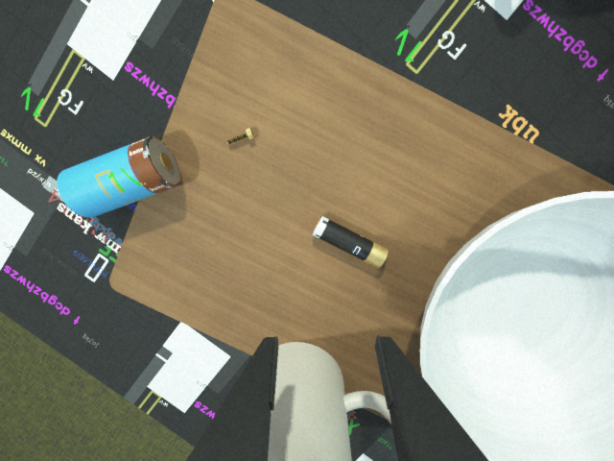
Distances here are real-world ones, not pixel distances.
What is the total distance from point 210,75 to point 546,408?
12.12 inches

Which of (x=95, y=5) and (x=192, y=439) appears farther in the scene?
(x=192, y=439)

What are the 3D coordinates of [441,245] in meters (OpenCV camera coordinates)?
(0.092, 0.010, 0.207)

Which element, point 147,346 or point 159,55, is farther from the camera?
point 147,346

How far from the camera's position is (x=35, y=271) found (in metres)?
0.23

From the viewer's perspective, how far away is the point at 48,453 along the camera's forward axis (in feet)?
4.35

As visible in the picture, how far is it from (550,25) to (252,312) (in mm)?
263

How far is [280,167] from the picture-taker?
204mm

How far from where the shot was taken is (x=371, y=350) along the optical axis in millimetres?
223

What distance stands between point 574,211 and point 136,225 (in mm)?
273

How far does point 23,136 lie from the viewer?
0.686ft

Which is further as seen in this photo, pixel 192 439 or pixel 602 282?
pixel 192 439

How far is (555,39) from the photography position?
182mm

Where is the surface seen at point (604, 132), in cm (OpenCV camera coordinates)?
(18.7, -6.2, 19.0)

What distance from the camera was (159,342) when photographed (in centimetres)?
23.2

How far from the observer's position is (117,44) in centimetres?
19.5
